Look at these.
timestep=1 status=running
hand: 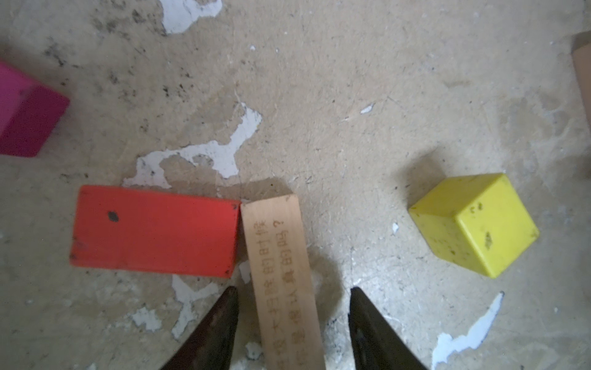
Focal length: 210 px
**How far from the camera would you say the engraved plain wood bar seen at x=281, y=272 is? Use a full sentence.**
From where the picture was taken, the engraved plain wood bar seen at x=281, y=272 is about 8.7 cm away.

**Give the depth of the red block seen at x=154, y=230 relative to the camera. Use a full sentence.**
The camera sees the red block seen at x=154, y=230 at a depth of 8.1 cm.

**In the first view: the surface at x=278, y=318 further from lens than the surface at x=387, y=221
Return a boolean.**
false

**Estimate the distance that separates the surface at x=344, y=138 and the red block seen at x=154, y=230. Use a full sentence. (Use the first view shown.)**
The surface at x=344, y=138 and the red block seen at x=154, y=230 sit about 9.3 cm from each other.

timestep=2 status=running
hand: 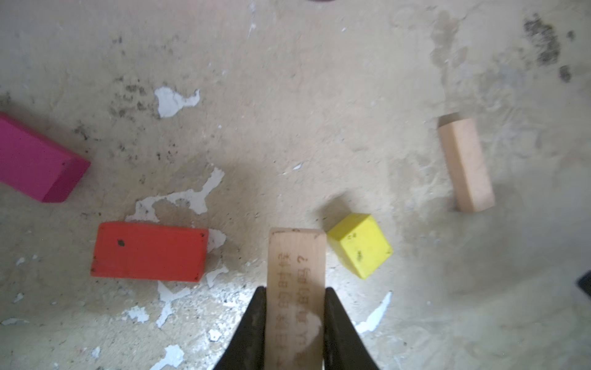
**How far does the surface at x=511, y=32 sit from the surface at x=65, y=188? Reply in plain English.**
Straight-line distance, the surface at x=65, y=188 to the surface at x=511, y=32: 41.7 cm.

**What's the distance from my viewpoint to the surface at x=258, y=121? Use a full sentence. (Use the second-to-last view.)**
The depth at the surface at x=258, y=121 is 10.3 cm.

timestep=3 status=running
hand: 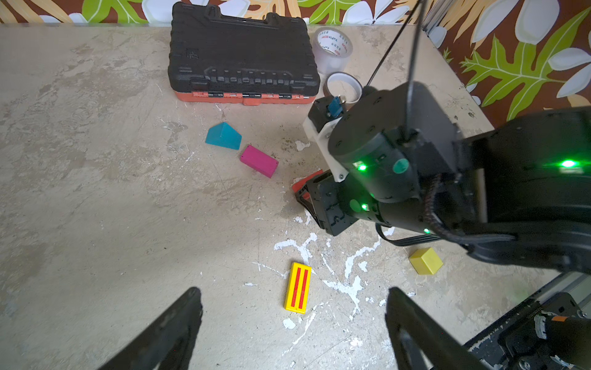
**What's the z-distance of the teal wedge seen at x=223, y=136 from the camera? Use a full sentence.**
The depth of the teal wedge seen at x=223, y=136 is 34.5 cm.

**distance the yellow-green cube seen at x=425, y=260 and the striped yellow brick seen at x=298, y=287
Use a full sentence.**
The distance from the yellow-green cube seen at x=425, y=260 to the striped yellow brick seen at x=298, y=287 is 20.8 cm.

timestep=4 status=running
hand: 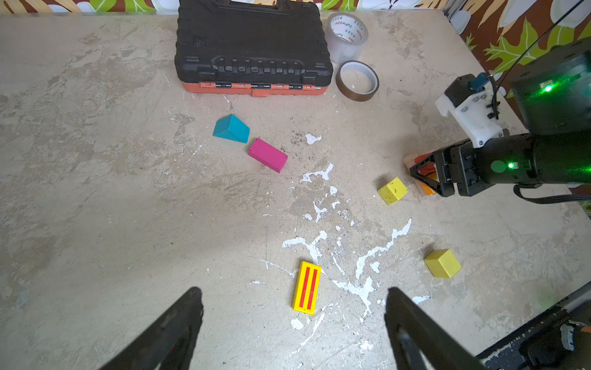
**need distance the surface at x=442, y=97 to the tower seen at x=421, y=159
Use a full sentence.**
As the crow flies, the surface at x=442, y=97 to the tower seen at x=421, y=159 is 9.4 cm.

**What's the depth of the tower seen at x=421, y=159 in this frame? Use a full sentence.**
The distance between the lens and the tower seen at x=421, y=159 is 35.5 cm.

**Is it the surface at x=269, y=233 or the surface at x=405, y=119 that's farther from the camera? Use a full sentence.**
Of the surface at x=269, y=233 and the surface at x=405, y=119, the more remote from the camera is the surface at x=405, y=119.

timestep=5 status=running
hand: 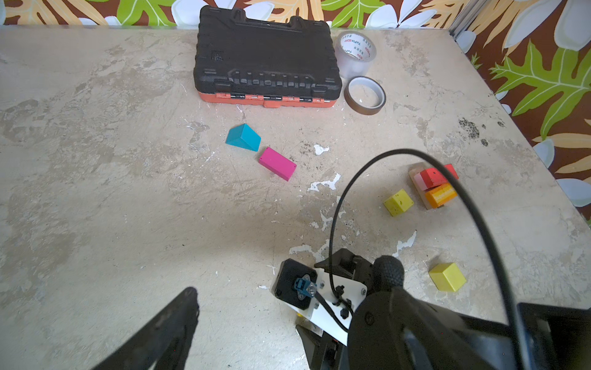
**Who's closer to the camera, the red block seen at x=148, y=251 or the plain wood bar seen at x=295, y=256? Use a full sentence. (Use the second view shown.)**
For the red block seen at x=148, y=251 versus the plain wood bar seen at x=295, y=256, closer to the camera is the plain wood bar.

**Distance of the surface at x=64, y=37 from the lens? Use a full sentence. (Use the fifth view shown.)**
The camera's distance to the surface at x=64, y=37 comes out to 39.1 cm.

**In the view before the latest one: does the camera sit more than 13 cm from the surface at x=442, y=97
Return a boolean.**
true

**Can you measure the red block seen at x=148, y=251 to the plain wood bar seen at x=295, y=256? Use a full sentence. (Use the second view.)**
The actual distance between the red block seen at x=148, y=251 and the plain wood bar seen at x=295, y=256 is close to 9.8 cm.

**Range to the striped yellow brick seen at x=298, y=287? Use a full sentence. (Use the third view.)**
The estimated depth of the striped yellow brick seen at x=298, y=287 from the camera is 29.1 cm.

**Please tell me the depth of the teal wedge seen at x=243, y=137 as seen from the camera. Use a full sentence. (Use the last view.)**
The depth of the teal wedge seen at x=243, y=137 is 34.7 cm.

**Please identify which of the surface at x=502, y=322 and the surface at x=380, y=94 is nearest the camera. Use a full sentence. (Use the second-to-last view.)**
Measured from the camera, the closer of the surface at x=502, y=322 and the surface at x=380, y=94 is the surface at x=502, y=322.

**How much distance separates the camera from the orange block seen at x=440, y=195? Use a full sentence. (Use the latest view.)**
The range from the camera to the orange block seen at x=440, y=195 is 36.9 cm.

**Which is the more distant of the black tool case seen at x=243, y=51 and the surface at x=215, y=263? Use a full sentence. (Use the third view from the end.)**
Of the black tool case seen at x=243, y=51 and the surface at x=215, y=263, the one sitting further away is the black tool case seen at x=243, y=51.

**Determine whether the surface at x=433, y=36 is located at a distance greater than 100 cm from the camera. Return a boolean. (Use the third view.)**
false

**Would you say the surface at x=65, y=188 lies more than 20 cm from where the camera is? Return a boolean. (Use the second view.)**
false

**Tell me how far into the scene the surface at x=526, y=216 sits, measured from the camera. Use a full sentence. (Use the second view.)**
The surface at x=526, y=216 sits 20.4 cm from the camera.

